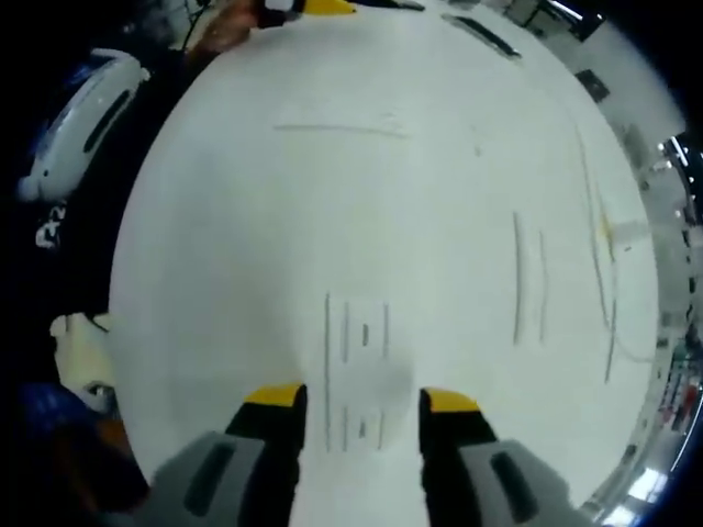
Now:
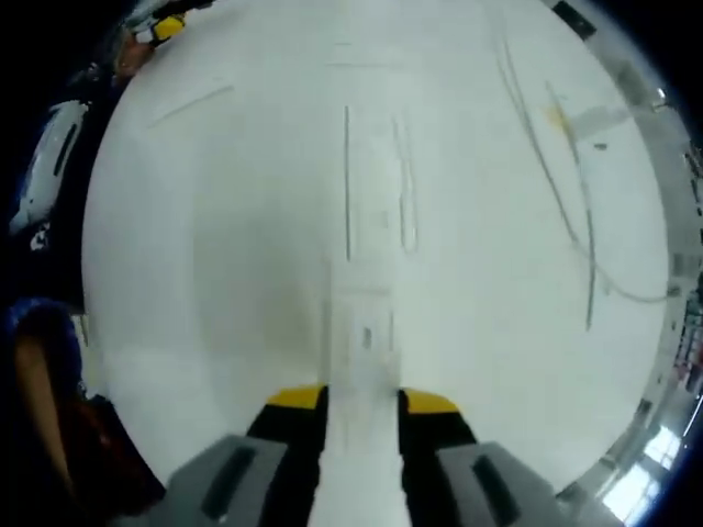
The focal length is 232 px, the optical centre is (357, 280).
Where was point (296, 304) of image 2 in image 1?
[470, 391]
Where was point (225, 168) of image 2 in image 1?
[419, 253]
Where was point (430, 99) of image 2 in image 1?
[550, 222]
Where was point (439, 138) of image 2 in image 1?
[555, 260]
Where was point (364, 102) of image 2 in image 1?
[520, 219]
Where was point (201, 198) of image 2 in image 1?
[389, 279]
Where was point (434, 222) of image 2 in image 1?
[548, 326]
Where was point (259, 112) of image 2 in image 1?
[446, 198]
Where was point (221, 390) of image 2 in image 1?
[369, 471]
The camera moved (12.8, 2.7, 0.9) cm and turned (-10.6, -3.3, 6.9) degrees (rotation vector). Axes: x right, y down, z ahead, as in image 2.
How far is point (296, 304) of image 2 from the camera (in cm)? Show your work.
Match in image 1: (470, 391)
Lens distortion: too large to triangulate
Depth by eye ≈ 13.0 cm
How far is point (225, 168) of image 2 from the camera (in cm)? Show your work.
Match in image 1: (419, 253)
Lens distortion: too large to triangulate
Depth by eye ≈ 12.0 cm
